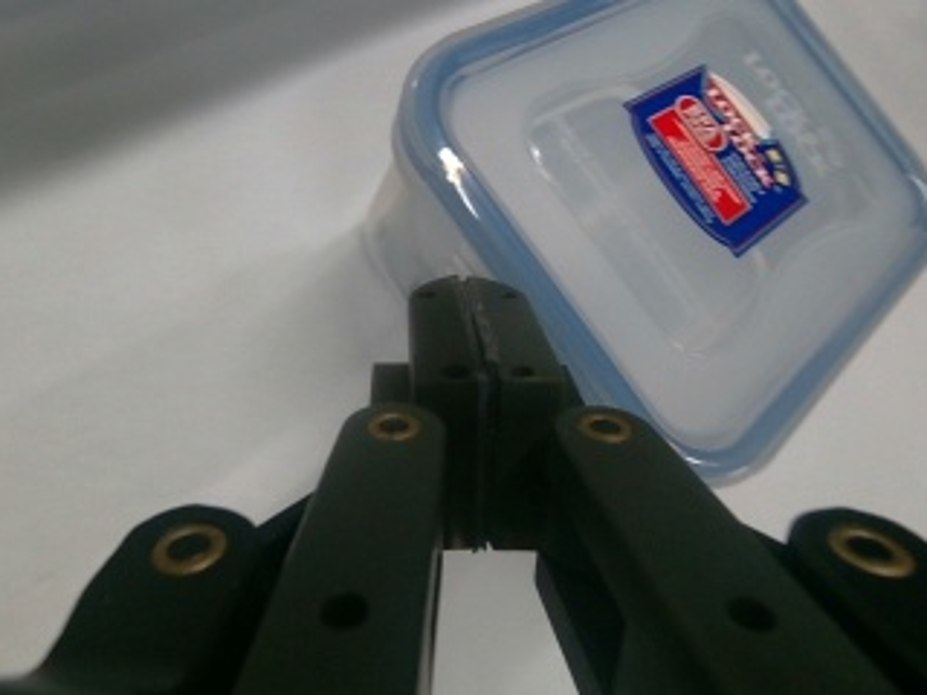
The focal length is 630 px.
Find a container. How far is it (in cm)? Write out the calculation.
Pixel: (656, 166)
Edge pixels: (437, 46), (877, 320)
Apparent size = √((877 - 437)² + (320 - 46)²) = 518 px
Real size ≈ 10.5 cm
Distance = focal length × real size / apparent size = 630 × 10.5 / 518 = 12.8 cm
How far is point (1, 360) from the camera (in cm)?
11.4
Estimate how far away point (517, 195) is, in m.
0.113
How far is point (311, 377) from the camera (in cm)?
13.5
